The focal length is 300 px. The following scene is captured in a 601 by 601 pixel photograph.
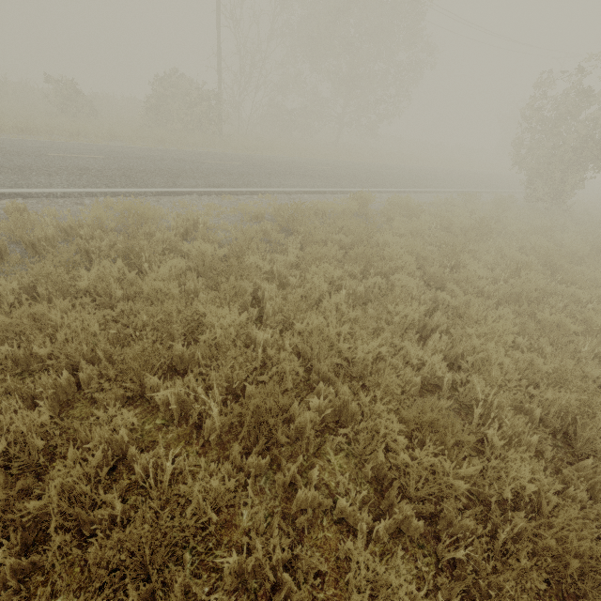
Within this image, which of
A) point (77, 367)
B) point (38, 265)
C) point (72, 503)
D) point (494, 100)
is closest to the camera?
point (72, 503)

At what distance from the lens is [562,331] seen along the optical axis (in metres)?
4.73

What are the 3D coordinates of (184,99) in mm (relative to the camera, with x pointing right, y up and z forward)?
(-7610, 13218, 19719)

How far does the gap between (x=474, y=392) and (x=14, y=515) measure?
4.26 m

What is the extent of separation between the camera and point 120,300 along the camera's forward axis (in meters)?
4.18

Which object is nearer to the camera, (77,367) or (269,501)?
(269,501)

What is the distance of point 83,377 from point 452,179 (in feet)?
68.9

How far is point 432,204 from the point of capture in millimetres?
11961

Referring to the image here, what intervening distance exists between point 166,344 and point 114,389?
0.58 metres

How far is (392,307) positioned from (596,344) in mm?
3623

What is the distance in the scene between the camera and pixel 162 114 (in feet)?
61.7

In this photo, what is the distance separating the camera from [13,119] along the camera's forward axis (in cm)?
1377

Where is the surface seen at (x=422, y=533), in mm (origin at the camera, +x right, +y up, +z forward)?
(986, -1893, 2438)

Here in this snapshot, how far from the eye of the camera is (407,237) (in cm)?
779

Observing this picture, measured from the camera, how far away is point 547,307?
226 inches

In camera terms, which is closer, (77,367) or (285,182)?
(77,367)

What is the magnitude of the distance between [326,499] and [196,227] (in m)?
5.87

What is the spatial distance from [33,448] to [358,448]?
2.81m

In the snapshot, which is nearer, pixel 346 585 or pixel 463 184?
pixel 346 585

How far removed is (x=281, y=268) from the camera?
17.6ft

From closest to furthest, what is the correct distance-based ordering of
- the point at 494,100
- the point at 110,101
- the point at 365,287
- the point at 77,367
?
the point at 77,367 < the point at 365,287 < the point at 110,101 < the point at 494,100

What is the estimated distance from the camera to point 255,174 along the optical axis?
11.5 m
